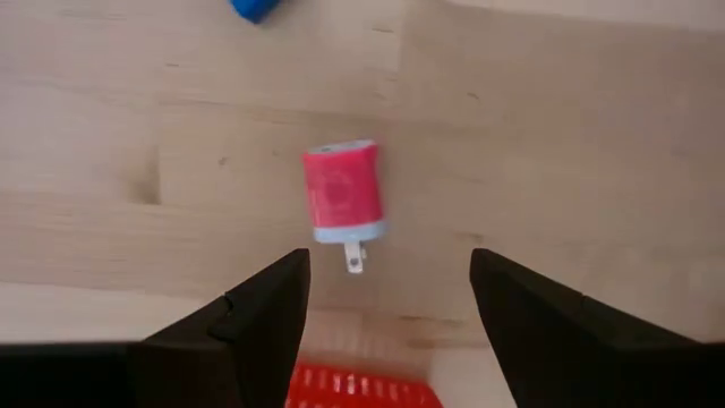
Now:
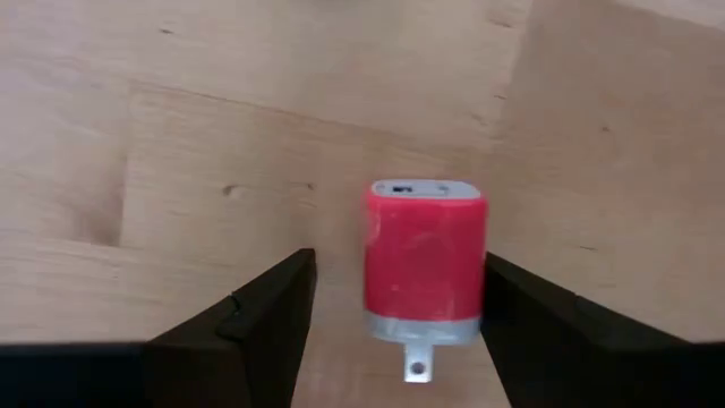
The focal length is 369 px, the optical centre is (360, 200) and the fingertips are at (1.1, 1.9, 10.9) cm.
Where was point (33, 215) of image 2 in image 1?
[87, 186]
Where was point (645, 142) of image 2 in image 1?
[503, 103]
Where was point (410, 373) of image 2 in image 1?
[350, 265]
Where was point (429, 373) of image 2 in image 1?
[361, 263]
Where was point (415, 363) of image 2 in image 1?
[352, 257]
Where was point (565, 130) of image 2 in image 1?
[444, 99]
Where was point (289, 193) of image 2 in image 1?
[262, 159]
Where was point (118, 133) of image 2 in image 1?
[147, 130]
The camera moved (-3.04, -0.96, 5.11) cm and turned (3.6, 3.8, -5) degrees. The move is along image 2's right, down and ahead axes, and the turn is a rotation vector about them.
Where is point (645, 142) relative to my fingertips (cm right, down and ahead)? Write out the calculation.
Same point in image 1: (503, 103)
Lens distortion: small
Without the rotation = (503, 103) rotated by (-3.6, -3.8, 5) degrees = (480, 141)
Disparity in x = 480 - 645 = -165 px
Pixels from centre = 480 - 360 = 120 px
Depth = (focal length × move right - pixels from centre × move ahead) / disparity = (369 × (-3.04) - 120 × 5.11) / (-165) = (-1121.76 - 613.2) / (-165) = -1734.96 / (-165) = 10.5 cm
Right of the camera = (x - centre x) × depth / focal length = (645 - 360) × 10.5 / 369 = 8.1 cm
Down from the camera = (y - centre y) × depth / focal length = (142 - 200) × 10.5 / 369 = -1.7 cm
Offset = (right, down, depth) - fingertips = (8.1, -1.7, 10.5) - (1.1, 1.9, 10.9) = (7.0, -3.6, -0.4) cm
Is that point where the fingertips would close? no
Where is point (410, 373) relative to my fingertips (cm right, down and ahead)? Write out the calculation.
Same point in image 1: (350, 265)
Lens distortion: small
Without the rotation = (350, 265) rotated by (-3.6, -3.8, 5) degrees = (318, 287)
Disparity in x = 318 - 410 = -92 px
Pixels from centre = 318 - 360 = -42 px
Depth = (focal length × move right - pixels from centre × move ahead) / disparity = (369 × (-3.04) - (-42) × 5.11) / (-92) = (-1121.76 - (-214.62)) / (-92) = -907.14 / (-92) = 9.9 cm
Right of the camera = (x - centre x) × depth / focal length = (410 - 360) × 9.9 / 369 = 1.3 cm
Down from the camera = (y - centre y) × depth / focal length = (373 - 200) × 9.9 / 369 = 4.6 cm
Offset = (right, down, depth) - fingertips = (1.3, 4.6, 9.9) - (1.1, 1.9, 10.9) = (0.2, 2.7, -1.0) cm
Is that point where the fingertips would close? no
